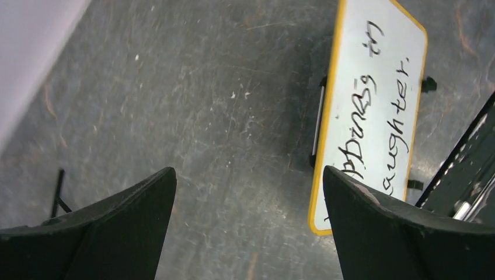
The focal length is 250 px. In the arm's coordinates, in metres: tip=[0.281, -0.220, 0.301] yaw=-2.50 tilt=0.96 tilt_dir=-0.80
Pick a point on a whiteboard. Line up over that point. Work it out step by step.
Whiteboard: pixel (380, 40)
Where the gripper would land: (280, 162)
Offset right in the picture ≈ 0.134 m
Offset up in the picture ≈ 0.154 m
Picture right, in the arm's axes = (cos(yaw), sin(yaw)) = (cos(-2.50), sin(-2.50)) = (-0.801, -0.598)
Picture up, in the arm's axes = (-sin(yaw), cos(yaw)) = (0.598, -0.801)
Move = offset right × picture right + offset up × picture up = 0.134 × (-0.801, -0.598) + 0.154 × (0.598, -0.801) = (-0.015, -0.203) m
Goal = tip + move = (0.281, -0.220) + (-0.015, -0.203) = (0.266, -0.423) m
Length of the move = √((-0.015)² + (-0.203)²) = 0.204 m
Lined up before the move (within 0.02 m)? 0.204 ≥ 0.02, so no
